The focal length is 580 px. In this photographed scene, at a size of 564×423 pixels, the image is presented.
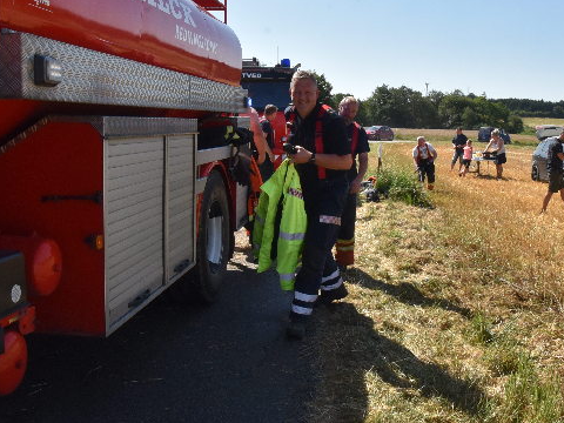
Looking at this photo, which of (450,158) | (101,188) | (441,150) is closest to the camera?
(101,188)

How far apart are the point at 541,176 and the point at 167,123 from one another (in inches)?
629

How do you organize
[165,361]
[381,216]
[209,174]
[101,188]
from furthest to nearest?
[381,216] > [209,174] > [165,361] > [101,188]

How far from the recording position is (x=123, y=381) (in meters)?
3.97

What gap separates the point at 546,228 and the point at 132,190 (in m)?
7.28

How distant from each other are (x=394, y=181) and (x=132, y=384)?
8842 millimetres

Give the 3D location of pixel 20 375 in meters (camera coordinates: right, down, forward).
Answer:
(-1.28, 0.80, 2.99)

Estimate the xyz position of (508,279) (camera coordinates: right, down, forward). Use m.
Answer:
(2.38, 0.71, 6.02)

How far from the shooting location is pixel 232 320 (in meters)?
5.14

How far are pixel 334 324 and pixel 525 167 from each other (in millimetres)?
21111

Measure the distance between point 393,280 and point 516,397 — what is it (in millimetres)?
2824

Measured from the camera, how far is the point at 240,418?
11.4ft

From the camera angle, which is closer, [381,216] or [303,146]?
[303,146]

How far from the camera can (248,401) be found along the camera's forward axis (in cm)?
370

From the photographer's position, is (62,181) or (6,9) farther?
(62,181)

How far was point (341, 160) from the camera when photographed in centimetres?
459

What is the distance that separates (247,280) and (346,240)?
47.5 inches

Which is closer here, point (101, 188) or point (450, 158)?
point (101, 188)

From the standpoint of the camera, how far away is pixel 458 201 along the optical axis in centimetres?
1164

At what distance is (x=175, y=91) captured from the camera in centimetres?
444

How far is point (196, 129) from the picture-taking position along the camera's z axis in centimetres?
478

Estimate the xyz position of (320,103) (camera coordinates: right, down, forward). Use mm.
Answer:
(319, -894, 4798)

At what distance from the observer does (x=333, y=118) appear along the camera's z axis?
463cm
